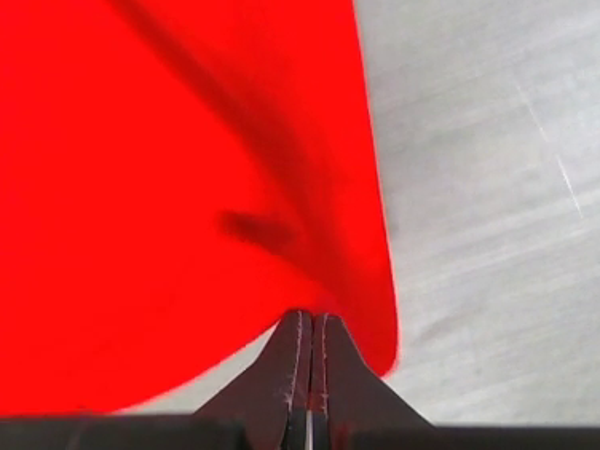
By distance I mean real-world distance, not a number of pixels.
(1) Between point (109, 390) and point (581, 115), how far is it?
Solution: 8.2 inches
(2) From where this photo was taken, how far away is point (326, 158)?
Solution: 8.5 inches
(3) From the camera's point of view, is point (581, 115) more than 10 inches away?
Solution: no
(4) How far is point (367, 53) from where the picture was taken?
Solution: 8.1 inches
